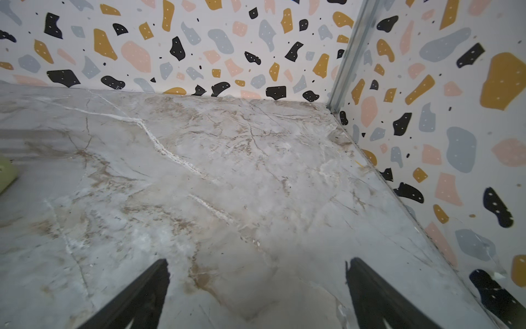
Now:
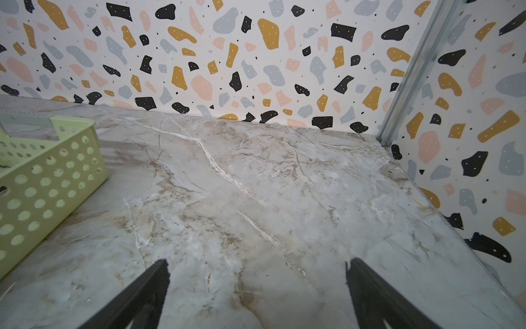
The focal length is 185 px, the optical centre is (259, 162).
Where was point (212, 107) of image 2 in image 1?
[153, 80]
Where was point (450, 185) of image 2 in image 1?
[384, 145]
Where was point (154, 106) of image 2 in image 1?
[76, 81]
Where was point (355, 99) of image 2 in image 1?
[306, 67]
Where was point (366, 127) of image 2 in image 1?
[318, 96]
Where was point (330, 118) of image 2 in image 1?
[284, 87]
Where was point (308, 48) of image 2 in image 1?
[255, 9]
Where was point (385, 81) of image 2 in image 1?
[332, 48]
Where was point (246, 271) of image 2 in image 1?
[200, 254]
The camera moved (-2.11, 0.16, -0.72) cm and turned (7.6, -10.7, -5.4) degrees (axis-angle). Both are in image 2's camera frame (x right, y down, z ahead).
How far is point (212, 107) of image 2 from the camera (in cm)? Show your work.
Match in image 1: (153, 80)
Lens distortion: small, but non-square pixels can throw off triangulation
Depth by eye ≈ 51.4 cm
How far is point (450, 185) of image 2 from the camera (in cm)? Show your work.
Match in image 1: (384, 145)
Lens distortion: small
Without the rotation = (384, 145) rotated by (-7.6, 10.7, 5.4) degrees = (443, 184)
Disparity in x = 443 − 450 = -7 px, too small to triangulate
Depth by eye ≈ 33.1 cm
